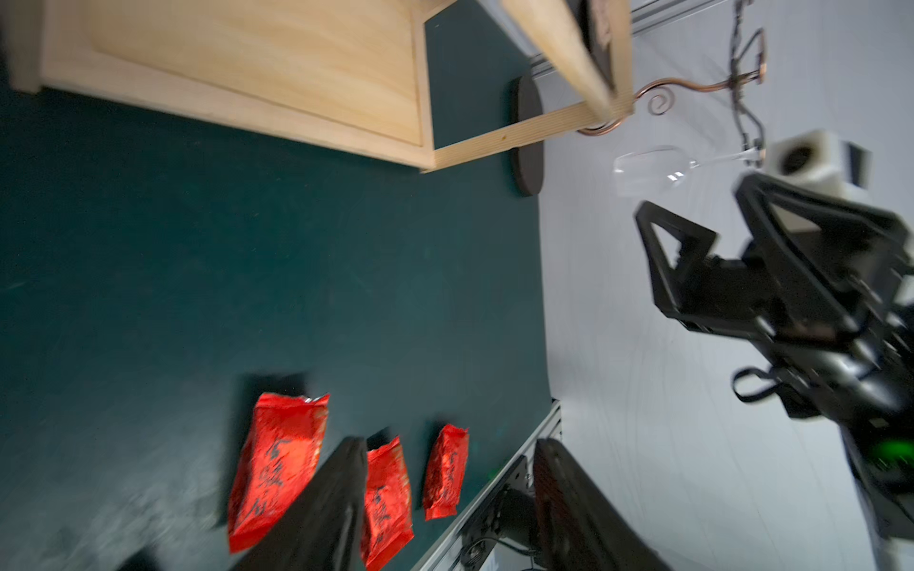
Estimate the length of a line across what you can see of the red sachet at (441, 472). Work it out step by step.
True size ≈ 4.7 cm
Opposite edges: (426, 470), (463, 477)
Apparent size = √((463 − 426)² + (477 − 470)²) = 38 px
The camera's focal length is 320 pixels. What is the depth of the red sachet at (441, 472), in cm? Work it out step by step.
Depth = focal length × true size ÷ apparent size = 320 × 4.7 ÷ 38 = 39.6 cm
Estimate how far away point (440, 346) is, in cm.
40.8
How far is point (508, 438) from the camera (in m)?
0.547
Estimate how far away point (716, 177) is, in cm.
55.1
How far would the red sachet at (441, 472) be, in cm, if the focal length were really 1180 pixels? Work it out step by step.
Depth = focal length × true size ÷ apparent size = 1180 × 4.7 ÷ 38 = 145.9 cm
